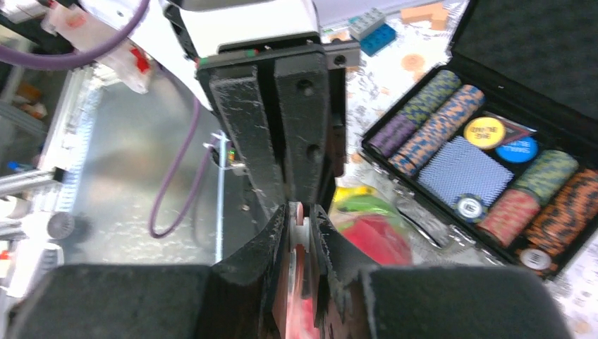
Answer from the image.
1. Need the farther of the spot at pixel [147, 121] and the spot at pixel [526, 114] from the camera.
spot at pixel [147, 121]
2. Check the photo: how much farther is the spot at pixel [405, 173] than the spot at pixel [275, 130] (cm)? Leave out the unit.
28.5
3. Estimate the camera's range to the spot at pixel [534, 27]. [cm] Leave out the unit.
40.1
